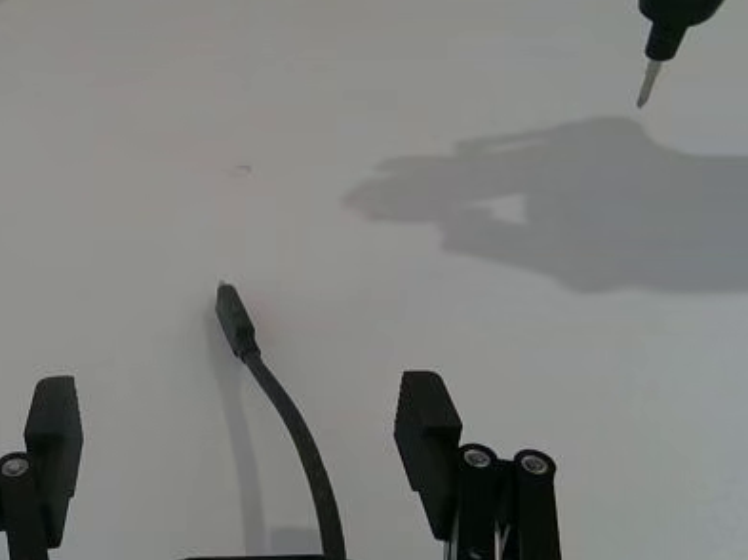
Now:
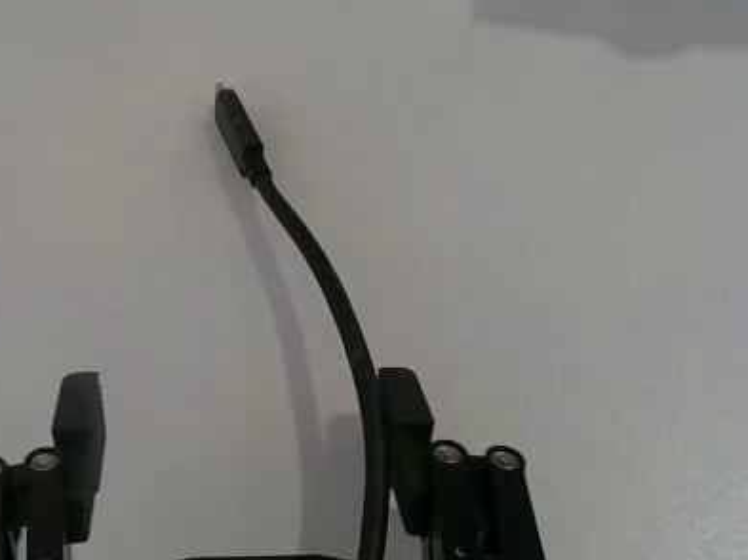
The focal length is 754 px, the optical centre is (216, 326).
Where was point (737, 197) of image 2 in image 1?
[668, 415]
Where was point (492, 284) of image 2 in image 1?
hidden
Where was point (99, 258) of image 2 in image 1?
[98, 421]
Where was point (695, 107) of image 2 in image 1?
[630, 338]
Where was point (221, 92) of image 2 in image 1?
[222, 287]
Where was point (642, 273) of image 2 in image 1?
[588, 474]
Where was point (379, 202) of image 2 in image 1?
[356, 394]
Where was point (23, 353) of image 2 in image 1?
hidden
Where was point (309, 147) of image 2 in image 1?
[296, 342]
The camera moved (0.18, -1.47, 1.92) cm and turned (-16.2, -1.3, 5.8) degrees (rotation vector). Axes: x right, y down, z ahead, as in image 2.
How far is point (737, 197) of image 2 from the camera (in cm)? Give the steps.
Match in image 1: (668, 415)
Lens distortion: too large to triangulate
Depth ≈ 18.3 cm
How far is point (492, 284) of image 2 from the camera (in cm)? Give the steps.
Match in image 1: hidden, so can't triangulate
Depth ≈ 19.0 cm
